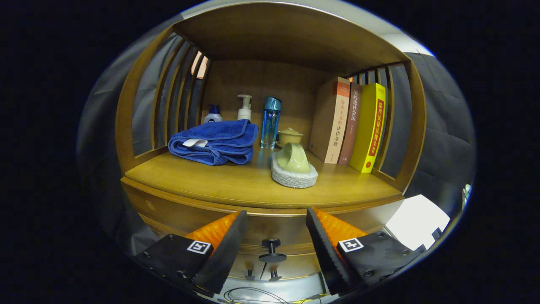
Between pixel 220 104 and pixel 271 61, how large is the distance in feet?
0.863

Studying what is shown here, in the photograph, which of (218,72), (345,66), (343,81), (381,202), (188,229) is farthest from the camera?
(218,72)

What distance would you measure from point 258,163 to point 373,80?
1.479 ft

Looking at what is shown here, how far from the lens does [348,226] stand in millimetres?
90

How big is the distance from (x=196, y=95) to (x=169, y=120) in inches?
6.68

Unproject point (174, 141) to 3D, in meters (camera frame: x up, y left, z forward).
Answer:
(0.036, 0.197, 0.221)

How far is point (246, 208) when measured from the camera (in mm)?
147

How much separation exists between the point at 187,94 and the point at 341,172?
0.477 metres

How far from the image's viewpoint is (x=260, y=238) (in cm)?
14.6

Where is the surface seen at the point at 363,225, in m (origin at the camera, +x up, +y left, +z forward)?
(-0.132, -0.152, 0.169)

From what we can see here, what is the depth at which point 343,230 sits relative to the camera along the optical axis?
0.286 ft

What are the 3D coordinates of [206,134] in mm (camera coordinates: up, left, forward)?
(56, 138, 257)

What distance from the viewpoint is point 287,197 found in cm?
17.5

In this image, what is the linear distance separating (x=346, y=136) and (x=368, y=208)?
0.241m

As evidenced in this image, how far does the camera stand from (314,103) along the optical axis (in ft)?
1.496

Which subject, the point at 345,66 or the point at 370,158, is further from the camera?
the point at 345,66

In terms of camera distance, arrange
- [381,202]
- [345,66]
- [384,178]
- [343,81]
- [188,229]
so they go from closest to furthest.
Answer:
[188,229], [381,202], [384,178], [343,81], [345,66]

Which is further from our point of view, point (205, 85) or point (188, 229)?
point (205, 85)

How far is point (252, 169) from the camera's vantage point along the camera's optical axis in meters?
0.251

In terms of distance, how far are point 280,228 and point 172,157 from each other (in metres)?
0.265

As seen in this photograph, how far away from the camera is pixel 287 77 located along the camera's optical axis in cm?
41.6

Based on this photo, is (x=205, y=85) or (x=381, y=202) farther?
(x=205, y=85)

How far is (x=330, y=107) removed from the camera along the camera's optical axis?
33.6 centimetres
